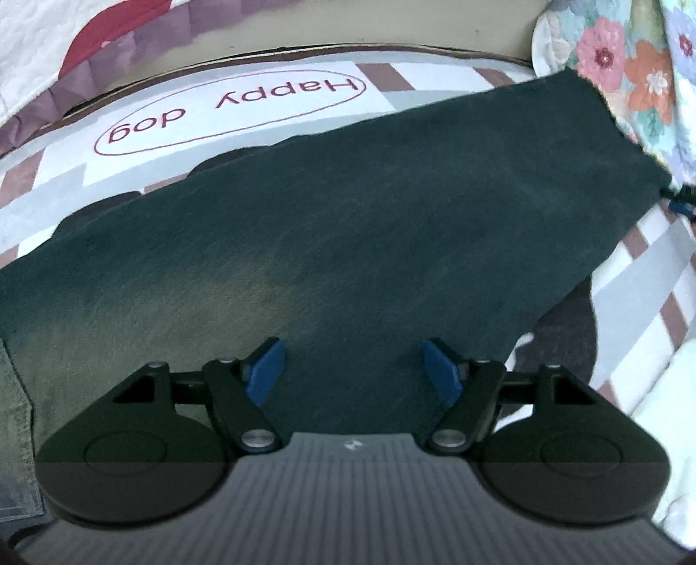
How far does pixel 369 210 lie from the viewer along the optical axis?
0.625 ft

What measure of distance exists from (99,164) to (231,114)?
0.422 feet

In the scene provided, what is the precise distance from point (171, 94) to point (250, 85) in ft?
0.278

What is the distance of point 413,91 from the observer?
0.314 m

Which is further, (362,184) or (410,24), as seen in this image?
(410,24)

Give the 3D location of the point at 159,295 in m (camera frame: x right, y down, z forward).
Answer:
(-0.104, 0.011, 0.156)

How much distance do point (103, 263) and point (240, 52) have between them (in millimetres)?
261

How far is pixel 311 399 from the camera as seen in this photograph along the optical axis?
5.66 inches

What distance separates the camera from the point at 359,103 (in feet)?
0.935

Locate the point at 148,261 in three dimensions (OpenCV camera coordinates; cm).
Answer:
(-11.5, -0.8, 16.1)

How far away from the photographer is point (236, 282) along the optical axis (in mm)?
165

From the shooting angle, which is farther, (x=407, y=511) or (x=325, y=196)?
(x=325, y=196)

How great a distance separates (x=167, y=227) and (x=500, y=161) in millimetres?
245

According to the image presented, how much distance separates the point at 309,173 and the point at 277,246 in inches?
2.12

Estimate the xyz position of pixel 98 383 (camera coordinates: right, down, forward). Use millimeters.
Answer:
(-138, 59, 130)

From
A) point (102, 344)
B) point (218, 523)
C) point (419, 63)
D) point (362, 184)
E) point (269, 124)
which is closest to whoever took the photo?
point (218, 523)

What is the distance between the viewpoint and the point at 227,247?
0.171 meters

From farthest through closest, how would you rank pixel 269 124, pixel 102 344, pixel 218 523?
pixel 269 124
pixel 102 344
pixel 218 523

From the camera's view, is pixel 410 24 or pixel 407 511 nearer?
pixel 407 511

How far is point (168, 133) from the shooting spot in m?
0.233

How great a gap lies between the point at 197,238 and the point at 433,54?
39.9 centimetres

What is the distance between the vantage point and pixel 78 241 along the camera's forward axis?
152 millimetres

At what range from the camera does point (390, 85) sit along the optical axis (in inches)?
12.32
